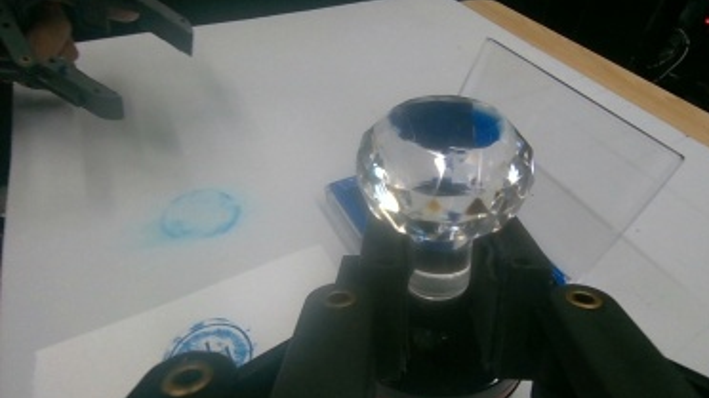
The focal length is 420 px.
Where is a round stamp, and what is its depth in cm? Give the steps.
Pixel: (218, 336)
Opposite edges: (177, 337), (252, 343)
Apparent size = √((252 - 177)² + (343 - 337)²) = 75 px
True size ≈ 3.7 cm
Distance = focal length · true size / apparent size = 420 · 3.7 / 75 = 20.7 cm
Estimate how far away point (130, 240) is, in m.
0.248
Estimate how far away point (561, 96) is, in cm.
22.4
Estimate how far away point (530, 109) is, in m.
0.244
